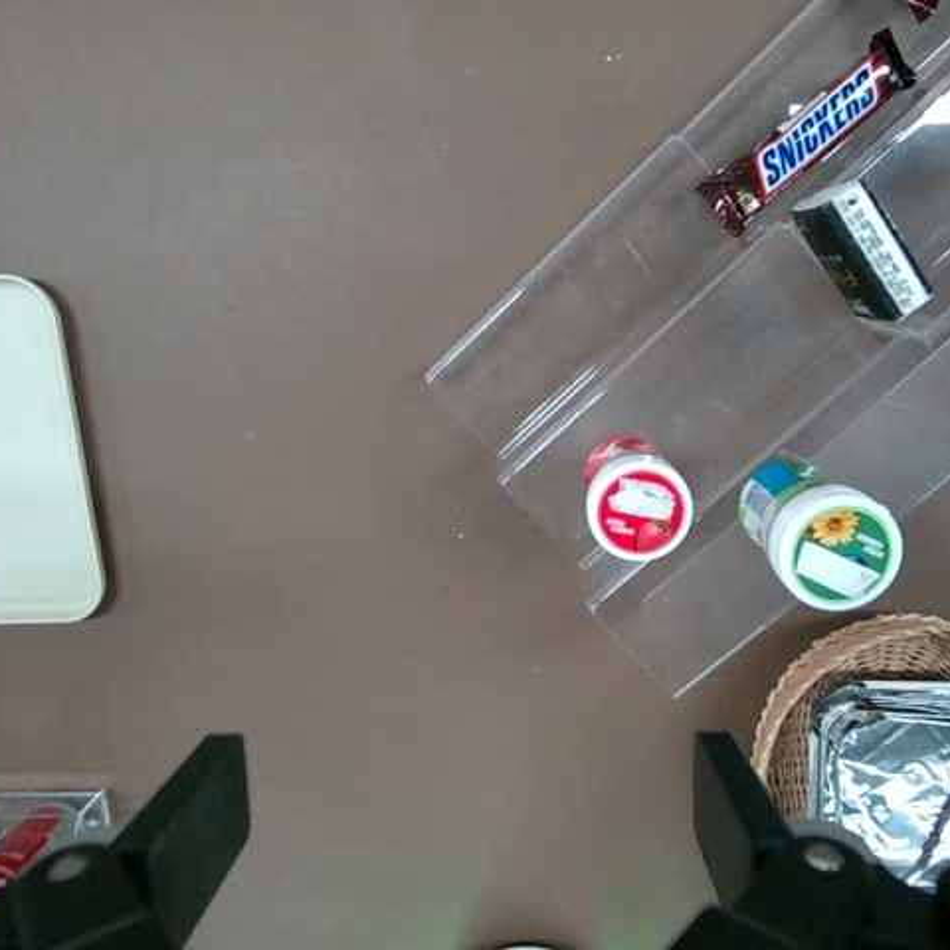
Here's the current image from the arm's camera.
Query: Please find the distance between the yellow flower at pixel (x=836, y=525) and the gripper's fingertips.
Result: Around 23.1 cm to the yellow flower at pixel (x=836, y=525).
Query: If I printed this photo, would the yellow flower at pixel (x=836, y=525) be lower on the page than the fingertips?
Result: No.
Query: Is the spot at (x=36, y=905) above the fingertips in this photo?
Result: No.
